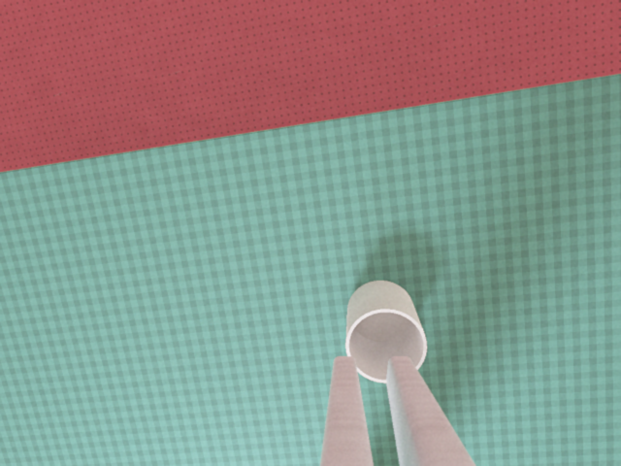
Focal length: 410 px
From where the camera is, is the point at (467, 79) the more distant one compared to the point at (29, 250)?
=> Yes.
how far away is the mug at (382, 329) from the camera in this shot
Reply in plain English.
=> About 51.0 centimeters from the camera.
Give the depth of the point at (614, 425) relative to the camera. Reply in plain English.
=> I'd say 50.9 centimeters.
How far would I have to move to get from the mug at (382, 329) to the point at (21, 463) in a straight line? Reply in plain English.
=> 57.2 centimeters
